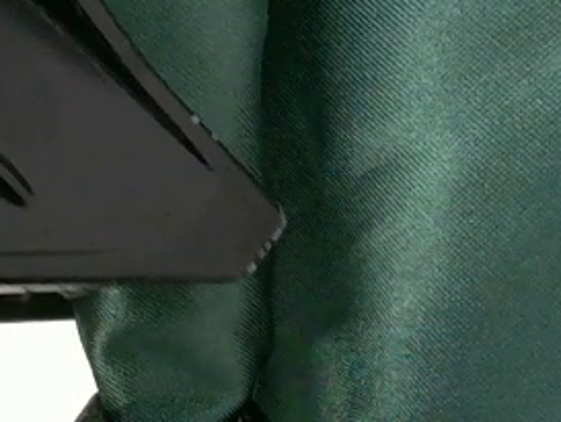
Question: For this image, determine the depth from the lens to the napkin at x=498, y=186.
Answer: 0.126 metres

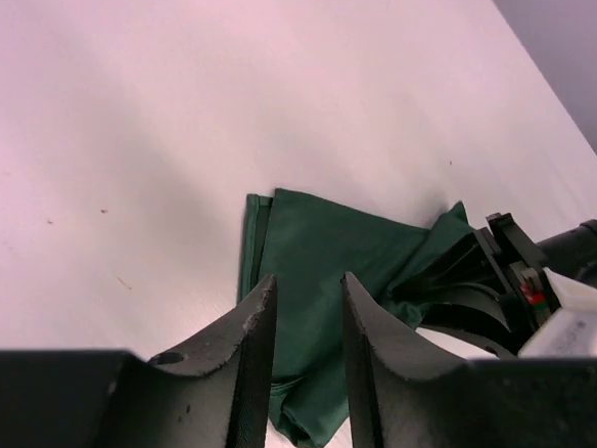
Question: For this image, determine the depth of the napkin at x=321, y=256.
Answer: 0.311 metres

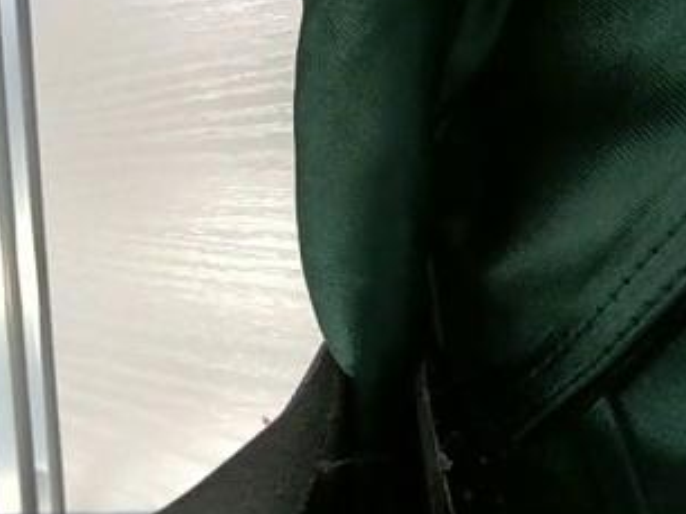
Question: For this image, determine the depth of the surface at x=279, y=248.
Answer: 0.178 metres

